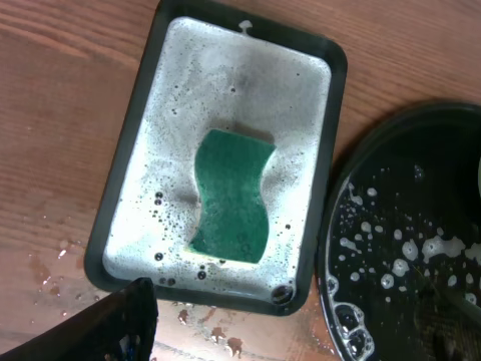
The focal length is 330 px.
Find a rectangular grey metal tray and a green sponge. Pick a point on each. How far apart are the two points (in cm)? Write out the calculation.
Rectangular grey metal tray: pixel (241, 75), depth ≈ 33.0 cm
Green sponge: pixel (231, 156), depth ≈ 29.3 cm
Difference across the image ≈ 8.5 cm
Depth difference = 33.0 - 29.3 = 3.7 cm
Total distance = √(difference across the image² + depth difference²) = √(8.5² + 3.7²) = 9.3 cm
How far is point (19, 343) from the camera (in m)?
0.268
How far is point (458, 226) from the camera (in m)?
0.371
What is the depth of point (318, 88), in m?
0.350
